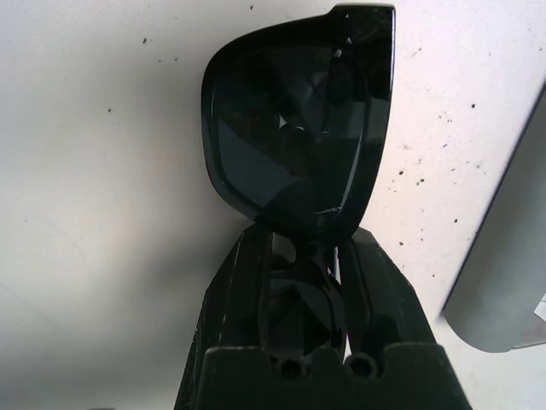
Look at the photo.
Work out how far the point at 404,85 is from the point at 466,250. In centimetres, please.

That's roughly 9.0 cm.

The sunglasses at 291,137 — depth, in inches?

The depth is 3.6 in.

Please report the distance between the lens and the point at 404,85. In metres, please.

Estimated at 0.109 m.

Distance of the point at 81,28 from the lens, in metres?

Approximately 0.082 m.

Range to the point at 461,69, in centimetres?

The camera is 11.1 cm from the point at 461,69.

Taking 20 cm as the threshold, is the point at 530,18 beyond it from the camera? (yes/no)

no

